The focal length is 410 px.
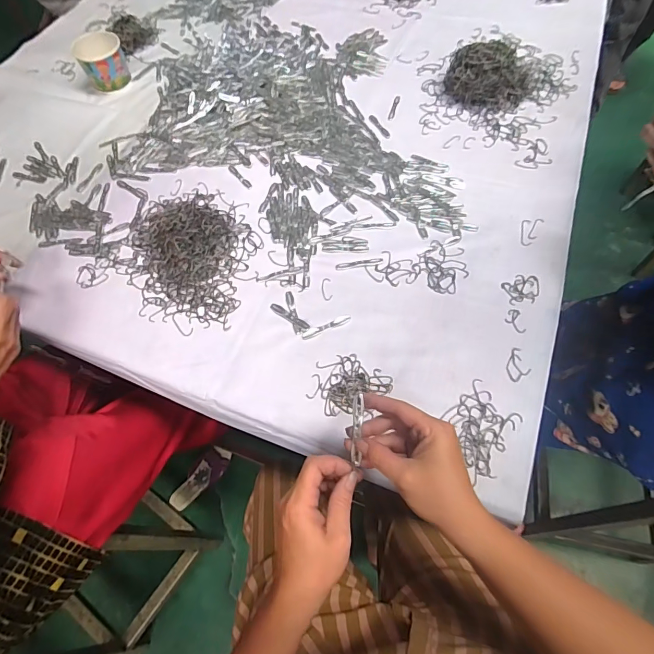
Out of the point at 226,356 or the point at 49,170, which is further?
the point at 49,170

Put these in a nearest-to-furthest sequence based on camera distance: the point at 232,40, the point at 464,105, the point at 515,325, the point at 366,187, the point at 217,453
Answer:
the point at 515,325 → the point at 366,187 → the point at 464,105 → the point at 232,40 → the point at 217,453

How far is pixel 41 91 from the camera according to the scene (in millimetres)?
856

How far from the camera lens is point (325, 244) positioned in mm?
617

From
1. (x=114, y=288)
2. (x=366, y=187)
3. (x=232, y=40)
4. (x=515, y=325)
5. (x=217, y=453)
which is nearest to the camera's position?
(x=515, y=325)

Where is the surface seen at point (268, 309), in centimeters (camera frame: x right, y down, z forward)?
(-8.2, -2.5, 57.0)

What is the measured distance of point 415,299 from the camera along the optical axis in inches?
22.20

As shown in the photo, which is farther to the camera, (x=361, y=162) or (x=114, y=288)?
(x=361, y=162)

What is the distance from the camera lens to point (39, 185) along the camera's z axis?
71.7 cm

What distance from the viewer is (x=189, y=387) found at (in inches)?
20.75

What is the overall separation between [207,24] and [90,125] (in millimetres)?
386

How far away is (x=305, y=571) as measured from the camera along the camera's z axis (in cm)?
32.7

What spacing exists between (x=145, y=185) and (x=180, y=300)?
257 millimetres

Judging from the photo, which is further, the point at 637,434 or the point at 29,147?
the point at 29,147

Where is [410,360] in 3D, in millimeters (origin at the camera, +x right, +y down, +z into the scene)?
(106, 43, 519)

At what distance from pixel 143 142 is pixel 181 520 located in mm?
888

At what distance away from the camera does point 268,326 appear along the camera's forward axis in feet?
1.817

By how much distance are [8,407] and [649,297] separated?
1.050 metres

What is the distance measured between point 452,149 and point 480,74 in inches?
5.72

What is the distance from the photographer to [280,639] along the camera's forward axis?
1.043 ft

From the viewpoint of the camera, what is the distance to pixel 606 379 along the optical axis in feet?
1.976

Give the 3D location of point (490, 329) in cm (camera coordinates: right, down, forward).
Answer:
(21.5, 0.4, 53.6)

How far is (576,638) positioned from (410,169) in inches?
24.65
